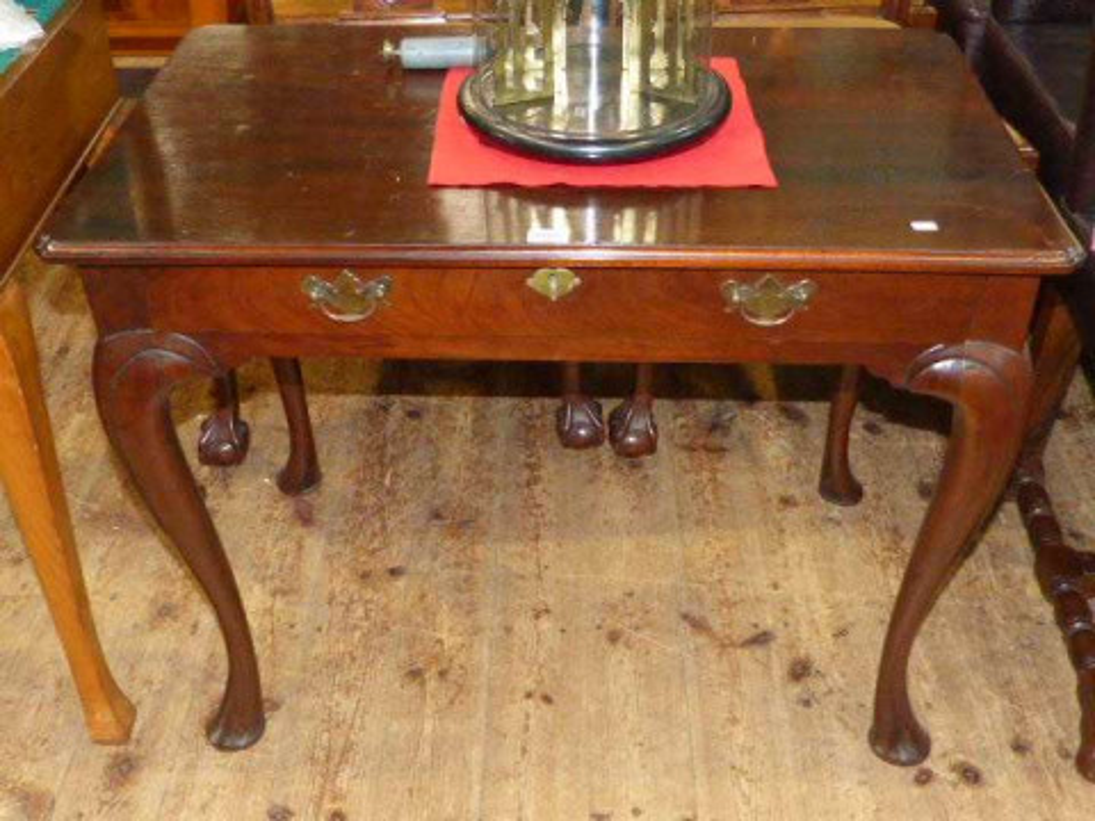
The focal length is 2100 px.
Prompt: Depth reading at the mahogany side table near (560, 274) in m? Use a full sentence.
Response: Seen from the camera, the mahogany side table near (560, 274) lies at a depth of 1.76 metres.

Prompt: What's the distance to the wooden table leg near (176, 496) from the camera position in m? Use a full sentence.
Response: The distance between the camera and the wooden table leg near (176, 496) comes out to 1.92 metres.

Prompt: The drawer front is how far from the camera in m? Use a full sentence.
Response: The estimated depth of the drawer front from the camera is 1.79 metres.

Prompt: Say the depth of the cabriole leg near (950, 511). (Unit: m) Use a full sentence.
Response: The depth of the cabriole leg near (950, 511) is 1.89 metres.

